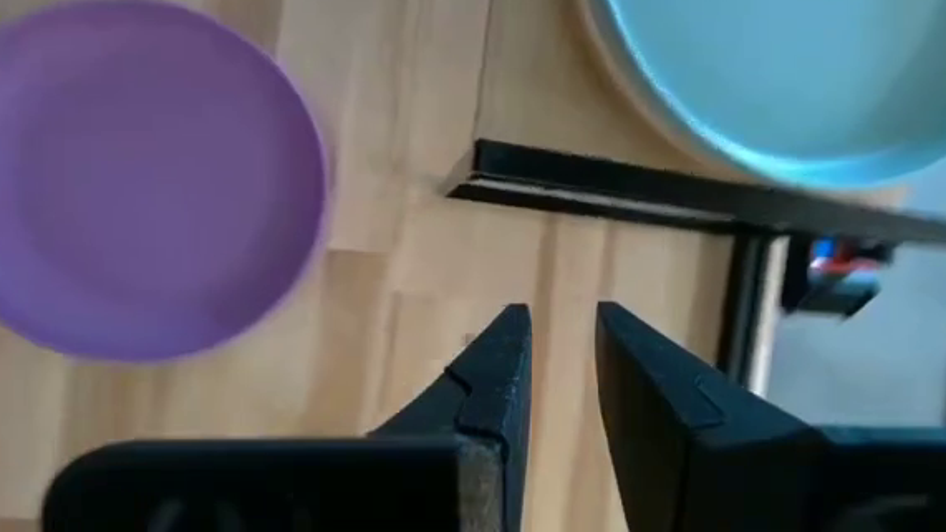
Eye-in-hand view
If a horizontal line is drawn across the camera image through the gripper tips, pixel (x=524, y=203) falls above it.
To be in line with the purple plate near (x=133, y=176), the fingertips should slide 9 inches left.
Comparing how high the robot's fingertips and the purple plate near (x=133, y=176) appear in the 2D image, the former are lower.
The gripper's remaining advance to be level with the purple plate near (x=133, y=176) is 8 inches.
